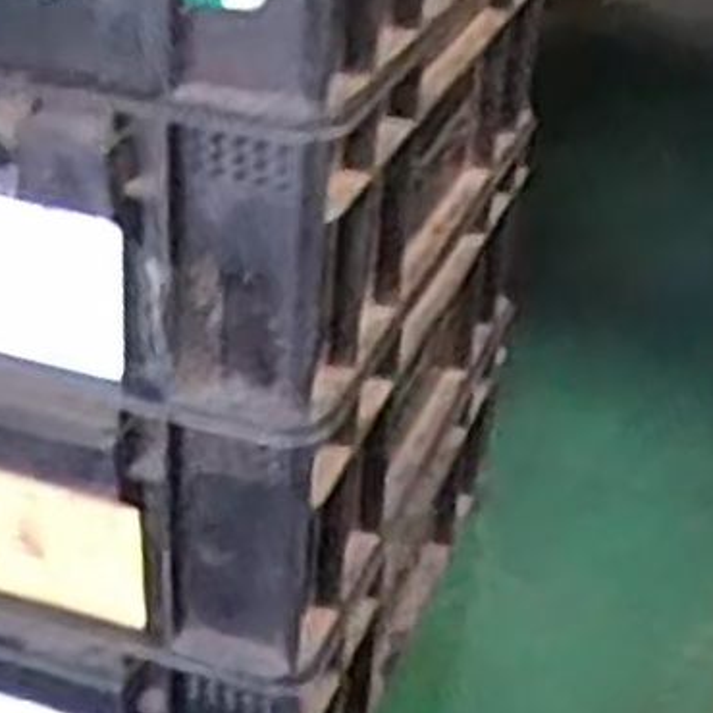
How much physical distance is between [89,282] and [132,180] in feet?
0.158

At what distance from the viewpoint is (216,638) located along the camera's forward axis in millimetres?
559

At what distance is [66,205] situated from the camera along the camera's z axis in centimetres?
47.2

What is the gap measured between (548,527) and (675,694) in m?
0.126

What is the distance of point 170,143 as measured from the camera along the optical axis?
1.500 feet

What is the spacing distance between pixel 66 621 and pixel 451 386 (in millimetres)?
235

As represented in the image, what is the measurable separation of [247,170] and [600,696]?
1.204 ft

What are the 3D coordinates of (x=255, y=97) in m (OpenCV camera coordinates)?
(-0.031, -0.078, 0.451)

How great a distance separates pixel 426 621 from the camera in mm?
739

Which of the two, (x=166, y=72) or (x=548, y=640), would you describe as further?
(x=548, y=640)

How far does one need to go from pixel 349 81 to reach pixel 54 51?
9.3 cm

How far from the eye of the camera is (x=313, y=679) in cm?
56.1

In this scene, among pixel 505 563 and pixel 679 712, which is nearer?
pixel 679 712

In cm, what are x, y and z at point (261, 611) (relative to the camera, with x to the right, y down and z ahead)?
(-3.5, 9.3, 55.1)

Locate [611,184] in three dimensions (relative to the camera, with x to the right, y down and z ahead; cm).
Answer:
(26.6, -18.0, 156.3)

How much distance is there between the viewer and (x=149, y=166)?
46.2 centimetres

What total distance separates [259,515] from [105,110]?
0.511 ft

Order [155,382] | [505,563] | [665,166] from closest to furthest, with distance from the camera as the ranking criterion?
[155,382], [505,563], [665,166]

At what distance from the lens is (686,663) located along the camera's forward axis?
29.17 inches

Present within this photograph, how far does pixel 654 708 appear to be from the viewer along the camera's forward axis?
712mm

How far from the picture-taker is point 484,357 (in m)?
0.780

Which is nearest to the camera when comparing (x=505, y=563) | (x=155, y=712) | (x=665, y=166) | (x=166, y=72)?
(x=166, y=72)

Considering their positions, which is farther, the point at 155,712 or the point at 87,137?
the point at 155,712
